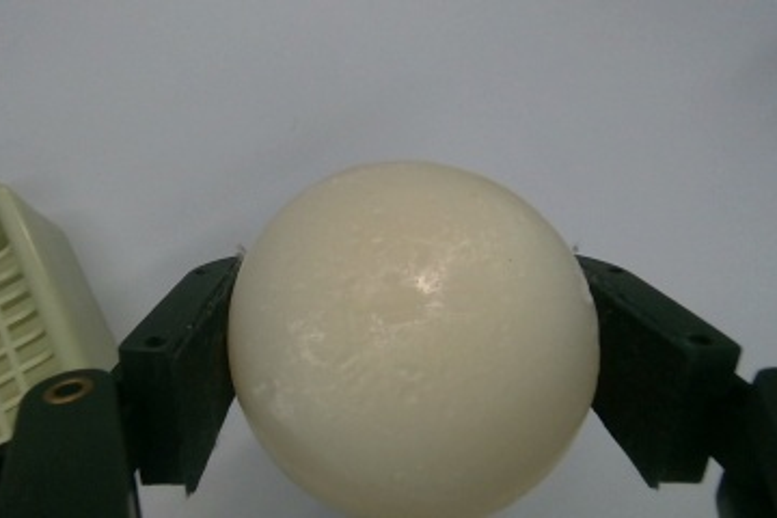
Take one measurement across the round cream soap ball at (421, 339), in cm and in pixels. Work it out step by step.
Physical size ≈ 6.0 cm
Opposite edges: (229, 339), (596, 339)
Size in pixels = 596 - 229 = 367 px
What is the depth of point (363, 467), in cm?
6.6
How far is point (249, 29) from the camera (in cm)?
25.9
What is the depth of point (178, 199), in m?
0.21
